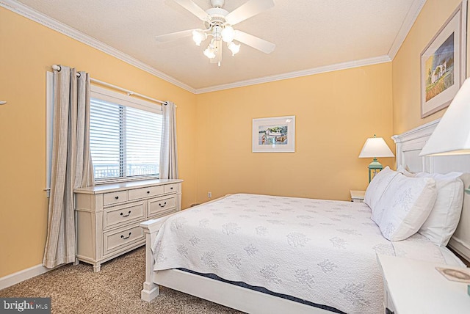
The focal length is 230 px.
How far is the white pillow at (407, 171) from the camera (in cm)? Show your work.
Endpoints: (397, 167), (416, 176)
Actual size: about 20.1 cm
Size in the image = sqrt((416 - 397)^2 + (176 - 167)^2) = 21 px
Distance = focal length * actual size / size in the image = 230 * 20.1 / 21 = 220.1 cm
